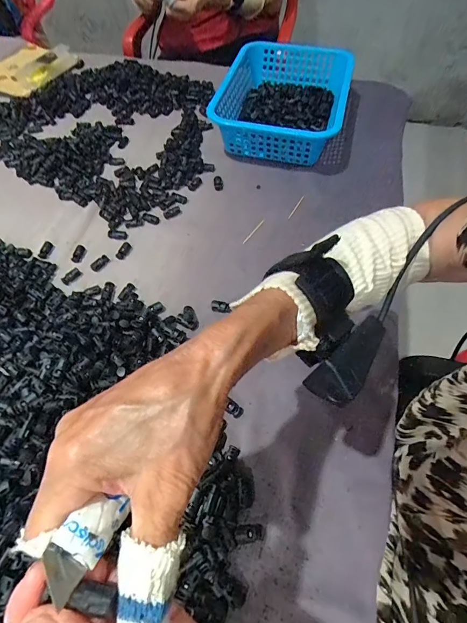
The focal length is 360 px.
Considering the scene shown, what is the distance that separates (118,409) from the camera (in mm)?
158

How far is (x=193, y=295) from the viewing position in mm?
487

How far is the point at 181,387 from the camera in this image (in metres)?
0.164

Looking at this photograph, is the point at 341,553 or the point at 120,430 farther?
the point at 341,553

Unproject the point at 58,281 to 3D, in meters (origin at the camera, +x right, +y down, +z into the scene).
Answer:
(-0.246, -0.043, 0.502)

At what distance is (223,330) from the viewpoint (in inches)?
7.36

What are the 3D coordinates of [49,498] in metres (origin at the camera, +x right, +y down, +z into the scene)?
(-0.076, 0.078, 0.149)

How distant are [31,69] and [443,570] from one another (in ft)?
3.510

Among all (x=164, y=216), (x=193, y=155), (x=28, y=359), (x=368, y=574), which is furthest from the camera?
(x=193, y=155)

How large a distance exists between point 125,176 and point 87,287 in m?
0.234

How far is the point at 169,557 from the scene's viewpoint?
140mm

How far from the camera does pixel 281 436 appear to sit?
38.9cm

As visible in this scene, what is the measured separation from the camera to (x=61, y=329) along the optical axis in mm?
428

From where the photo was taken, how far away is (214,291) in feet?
1.615

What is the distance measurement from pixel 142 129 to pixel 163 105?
8.0 cm

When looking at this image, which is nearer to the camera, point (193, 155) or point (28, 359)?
point (28, 359)

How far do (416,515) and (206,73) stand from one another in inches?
34.48

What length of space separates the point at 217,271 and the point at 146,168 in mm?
261

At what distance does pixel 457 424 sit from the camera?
0.317 metres

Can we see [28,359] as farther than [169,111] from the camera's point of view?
No

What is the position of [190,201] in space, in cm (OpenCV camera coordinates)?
(-7.1, -18.1, 59.0)

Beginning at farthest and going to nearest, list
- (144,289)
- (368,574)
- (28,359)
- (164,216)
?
(164,216), (144,289), (28,359), (368,574)

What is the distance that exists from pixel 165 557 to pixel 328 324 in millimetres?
157
